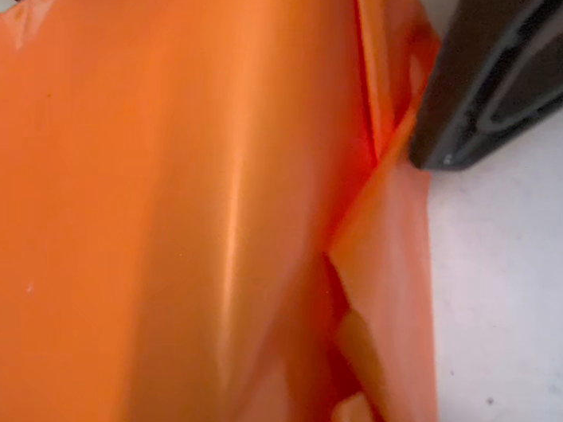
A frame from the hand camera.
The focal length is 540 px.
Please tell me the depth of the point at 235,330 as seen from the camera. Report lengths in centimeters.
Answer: 7.3 cm
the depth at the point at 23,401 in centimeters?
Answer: 8.9 cm
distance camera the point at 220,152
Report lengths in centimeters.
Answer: 7.8 cm
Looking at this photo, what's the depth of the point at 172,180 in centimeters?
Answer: 8.3 cm
